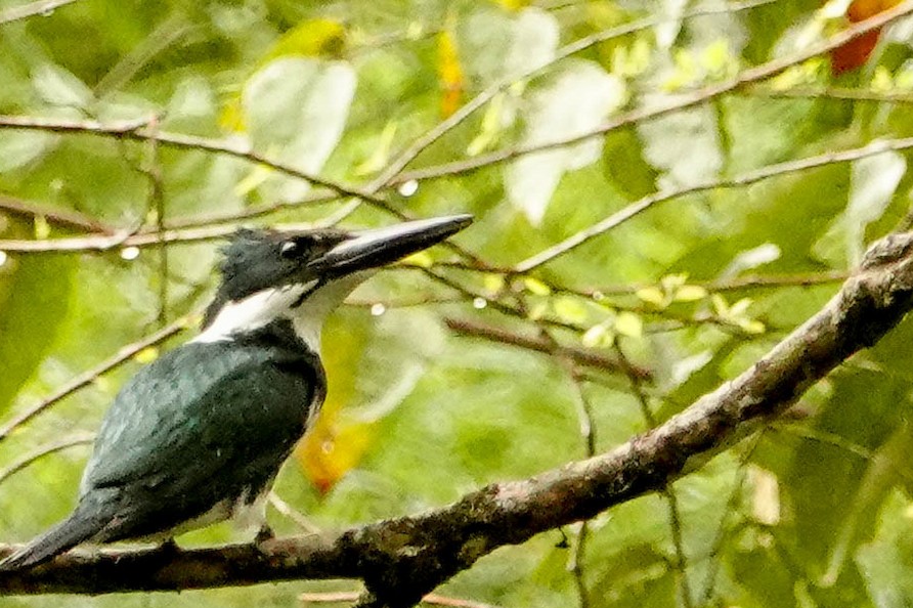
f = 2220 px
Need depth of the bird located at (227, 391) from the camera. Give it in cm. around 96.0 cm
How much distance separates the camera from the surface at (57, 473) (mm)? around 1246 mm
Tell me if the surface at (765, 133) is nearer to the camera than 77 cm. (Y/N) N
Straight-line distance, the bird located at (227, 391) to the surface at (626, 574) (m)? around 0.220 m
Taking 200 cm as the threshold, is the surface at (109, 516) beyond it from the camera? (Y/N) N
